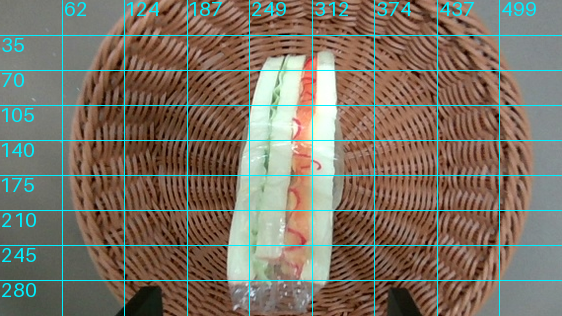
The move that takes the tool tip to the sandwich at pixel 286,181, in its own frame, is 2 millimetres to the right, 42 millimetres up and 37 millimetres forward.
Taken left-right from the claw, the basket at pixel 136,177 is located 110 millimetres to the left.
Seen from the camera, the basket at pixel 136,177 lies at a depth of 276 millimetres.
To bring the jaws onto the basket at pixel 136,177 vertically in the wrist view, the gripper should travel 29 millimetres up.
